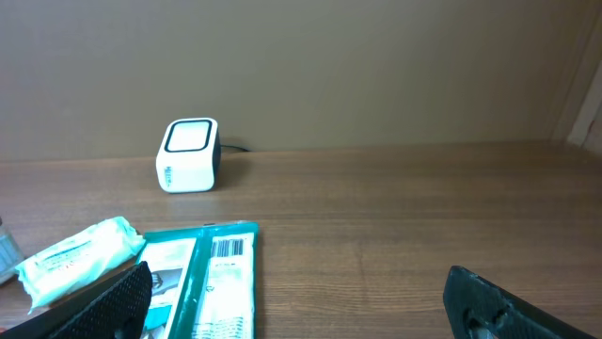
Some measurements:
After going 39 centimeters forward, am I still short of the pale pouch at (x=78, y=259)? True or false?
false
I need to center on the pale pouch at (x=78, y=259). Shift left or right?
Left.
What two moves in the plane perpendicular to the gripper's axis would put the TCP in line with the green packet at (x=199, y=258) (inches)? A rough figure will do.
The gripper should go 4 inches left and 6 inches down.
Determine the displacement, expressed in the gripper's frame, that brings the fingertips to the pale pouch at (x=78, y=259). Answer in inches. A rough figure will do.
The fingertips will meet the pale pouch at (x=78, y=259) after a gripper-frame move of 9 inches left, 6 inches down and 7 inches forward.
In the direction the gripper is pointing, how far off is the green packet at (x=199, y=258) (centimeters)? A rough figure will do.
That'd be 19 centimeters.
